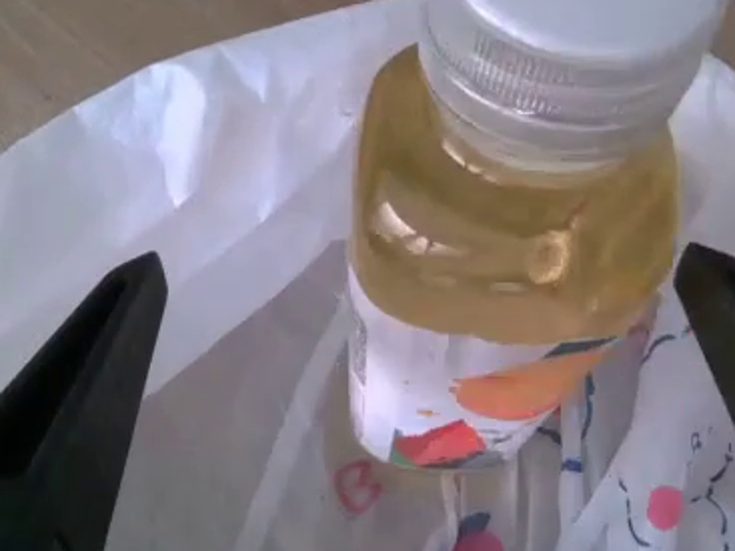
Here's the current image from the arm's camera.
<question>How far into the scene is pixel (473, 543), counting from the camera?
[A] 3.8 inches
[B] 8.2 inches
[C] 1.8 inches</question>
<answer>[B]</answer>
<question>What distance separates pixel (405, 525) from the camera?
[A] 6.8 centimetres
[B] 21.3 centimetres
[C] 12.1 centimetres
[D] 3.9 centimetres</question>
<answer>[B]</answer>
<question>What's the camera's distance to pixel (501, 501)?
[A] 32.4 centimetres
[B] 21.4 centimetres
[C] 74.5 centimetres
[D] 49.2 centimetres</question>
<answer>[B]</answer>
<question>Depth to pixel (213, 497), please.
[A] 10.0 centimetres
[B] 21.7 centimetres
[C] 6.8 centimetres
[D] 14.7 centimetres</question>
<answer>[B]</answer>
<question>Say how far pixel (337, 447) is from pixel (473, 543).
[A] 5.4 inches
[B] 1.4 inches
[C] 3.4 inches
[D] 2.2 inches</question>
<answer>[D]</answer>
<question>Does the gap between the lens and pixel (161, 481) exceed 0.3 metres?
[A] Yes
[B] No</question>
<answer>[B]</answer>
